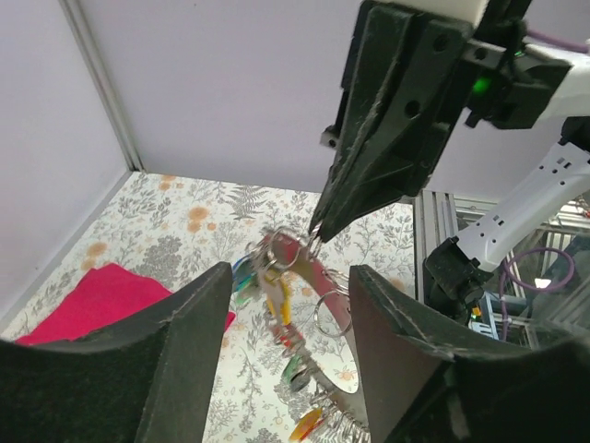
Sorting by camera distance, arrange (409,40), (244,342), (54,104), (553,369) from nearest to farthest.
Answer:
(553,369) → (409,40) → (244,342) → (54,104)

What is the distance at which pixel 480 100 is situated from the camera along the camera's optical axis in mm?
281

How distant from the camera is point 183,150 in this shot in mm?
909

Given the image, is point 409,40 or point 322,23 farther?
point 322,23

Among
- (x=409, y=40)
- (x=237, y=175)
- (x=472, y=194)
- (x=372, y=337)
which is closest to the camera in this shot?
(x=372, y=337)

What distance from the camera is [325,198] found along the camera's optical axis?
18.3 cm

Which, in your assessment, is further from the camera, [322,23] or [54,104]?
[54,104]

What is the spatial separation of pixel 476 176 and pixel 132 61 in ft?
2.63

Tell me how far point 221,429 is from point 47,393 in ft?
1.77

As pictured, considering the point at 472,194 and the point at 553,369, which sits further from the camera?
the point at 472,194

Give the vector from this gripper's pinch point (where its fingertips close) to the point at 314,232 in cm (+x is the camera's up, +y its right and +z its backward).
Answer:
(1.6, 1.3, -3.8)

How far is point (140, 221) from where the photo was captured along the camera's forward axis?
801 mm

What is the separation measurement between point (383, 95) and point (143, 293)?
0.60 m

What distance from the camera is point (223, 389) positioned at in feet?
1.79

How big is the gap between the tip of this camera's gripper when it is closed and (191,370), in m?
0.06

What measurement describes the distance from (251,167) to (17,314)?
22.16 inches

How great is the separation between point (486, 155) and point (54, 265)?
3.055 ft

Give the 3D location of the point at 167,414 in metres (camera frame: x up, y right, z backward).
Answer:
(-0.043, -0.030, -0.082)

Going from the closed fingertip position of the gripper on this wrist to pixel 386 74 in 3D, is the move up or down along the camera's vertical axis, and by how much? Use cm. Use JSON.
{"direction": "up", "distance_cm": 9.6}

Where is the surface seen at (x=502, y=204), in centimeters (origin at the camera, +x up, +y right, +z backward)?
(3.2, 29.6, -51.2)

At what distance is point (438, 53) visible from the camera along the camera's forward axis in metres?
0.17

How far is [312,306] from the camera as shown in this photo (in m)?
0.65

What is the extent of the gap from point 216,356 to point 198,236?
662mm

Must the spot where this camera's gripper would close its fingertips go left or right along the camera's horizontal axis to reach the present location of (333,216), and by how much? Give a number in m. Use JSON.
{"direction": "right", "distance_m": 0.022}

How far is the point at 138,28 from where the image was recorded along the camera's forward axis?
70.9 centimetres

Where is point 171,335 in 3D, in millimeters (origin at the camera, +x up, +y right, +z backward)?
(-26, -30, -84)

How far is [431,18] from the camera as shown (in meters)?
0.17
